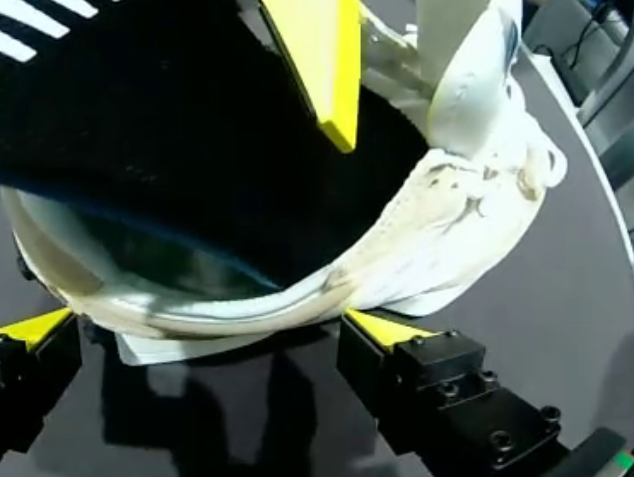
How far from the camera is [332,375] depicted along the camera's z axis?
178mm

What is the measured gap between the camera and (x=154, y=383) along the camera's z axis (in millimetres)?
154

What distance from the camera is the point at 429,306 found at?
0.610 ft

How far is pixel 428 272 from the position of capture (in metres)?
0.14

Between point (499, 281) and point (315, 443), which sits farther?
point (499, 281)

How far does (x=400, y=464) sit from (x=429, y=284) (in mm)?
105

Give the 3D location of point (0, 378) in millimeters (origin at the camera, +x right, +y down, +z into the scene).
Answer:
(-67, 36, 54)

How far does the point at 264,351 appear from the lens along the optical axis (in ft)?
0.57

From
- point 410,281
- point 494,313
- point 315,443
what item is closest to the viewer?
point 410,281

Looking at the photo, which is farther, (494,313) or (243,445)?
(494,313)

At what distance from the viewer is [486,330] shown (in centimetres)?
20.8

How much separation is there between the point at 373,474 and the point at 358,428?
0.101 ft

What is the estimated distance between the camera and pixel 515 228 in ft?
0.57

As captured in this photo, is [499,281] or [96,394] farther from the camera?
[499,281]

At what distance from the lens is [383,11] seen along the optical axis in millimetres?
306

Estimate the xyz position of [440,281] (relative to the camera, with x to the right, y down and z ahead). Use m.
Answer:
(0.055, 0.020, 0.154)

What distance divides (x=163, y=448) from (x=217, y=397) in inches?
1.53

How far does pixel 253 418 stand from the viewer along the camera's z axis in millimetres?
161

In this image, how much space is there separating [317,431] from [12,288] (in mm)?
180

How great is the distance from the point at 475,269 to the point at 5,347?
0.19m

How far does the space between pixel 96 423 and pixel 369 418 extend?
0.14 metres

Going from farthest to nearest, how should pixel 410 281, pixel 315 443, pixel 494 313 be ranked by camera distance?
pixel 494 313 → pixel 315 443 → pixel 410 281

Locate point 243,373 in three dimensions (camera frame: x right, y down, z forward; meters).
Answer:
(-0.033, 0.067, 0.168)
